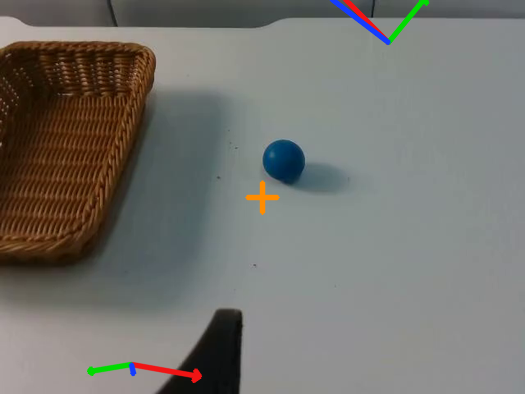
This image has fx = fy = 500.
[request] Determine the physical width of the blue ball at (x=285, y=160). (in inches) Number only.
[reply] 1.7
